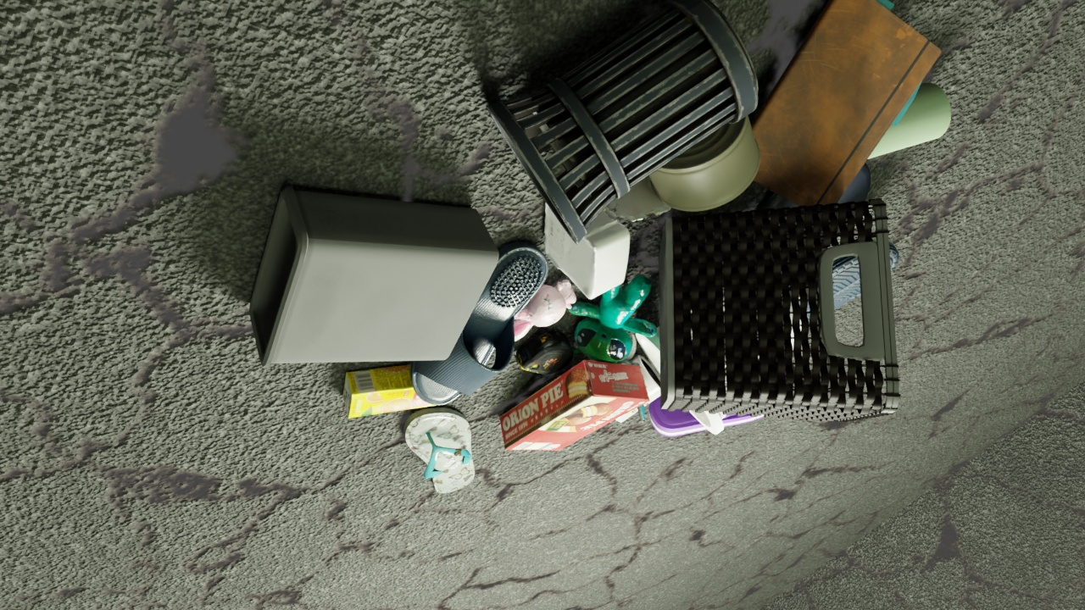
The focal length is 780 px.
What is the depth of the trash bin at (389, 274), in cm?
86.4
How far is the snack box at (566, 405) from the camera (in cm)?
120.1
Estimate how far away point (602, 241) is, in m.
0.885
